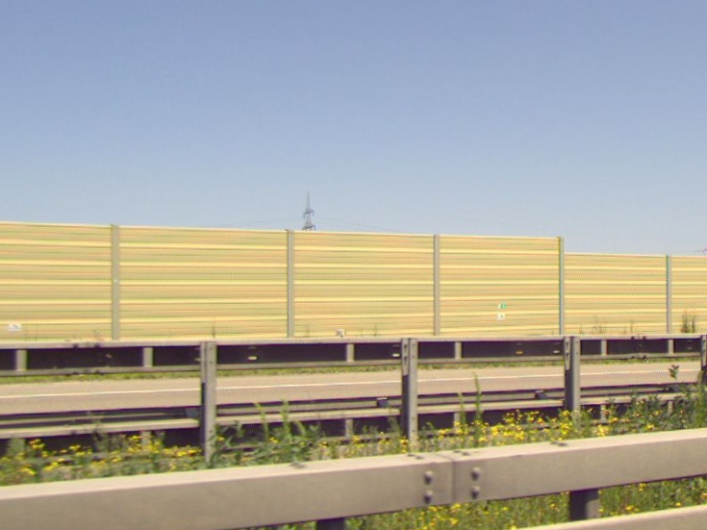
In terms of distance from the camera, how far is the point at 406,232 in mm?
30543

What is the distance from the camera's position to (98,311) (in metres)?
26.6

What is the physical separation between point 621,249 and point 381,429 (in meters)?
29.9

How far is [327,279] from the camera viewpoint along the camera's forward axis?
29.3 meters

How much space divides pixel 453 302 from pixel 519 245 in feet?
10.7

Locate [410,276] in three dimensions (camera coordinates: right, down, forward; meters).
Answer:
(1.89, 0.35, 30.55)

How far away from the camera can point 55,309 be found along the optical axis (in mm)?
26186

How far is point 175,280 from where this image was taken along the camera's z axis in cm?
2747

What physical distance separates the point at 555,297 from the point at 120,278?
1464cm

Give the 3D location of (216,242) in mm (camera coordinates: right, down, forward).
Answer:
(-3840, -597, 27980)

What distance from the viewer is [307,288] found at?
29073 millimetres

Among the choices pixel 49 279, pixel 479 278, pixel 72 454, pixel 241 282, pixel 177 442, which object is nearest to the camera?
pixel 72 454

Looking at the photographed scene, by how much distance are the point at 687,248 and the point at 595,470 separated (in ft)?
112

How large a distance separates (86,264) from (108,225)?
1161mm

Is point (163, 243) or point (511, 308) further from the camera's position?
point (511, 308)

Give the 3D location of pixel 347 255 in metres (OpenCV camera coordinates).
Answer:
(-0.10, -0.30, 29.69)

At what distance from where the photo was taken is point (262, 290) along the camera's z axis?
2851 centimetres

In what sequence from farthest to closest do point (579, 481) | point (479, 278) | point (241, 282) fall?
point (479, 278), point (241, 282), point (579, 481)

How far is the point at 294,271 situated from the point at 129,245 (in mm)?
4827

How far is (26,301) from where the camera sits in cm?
2596

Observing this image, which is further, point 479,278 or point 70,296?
point 479,278

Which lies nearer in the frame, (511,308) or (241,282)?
(241,282)

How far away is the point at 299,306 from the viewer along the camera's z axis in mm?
28956
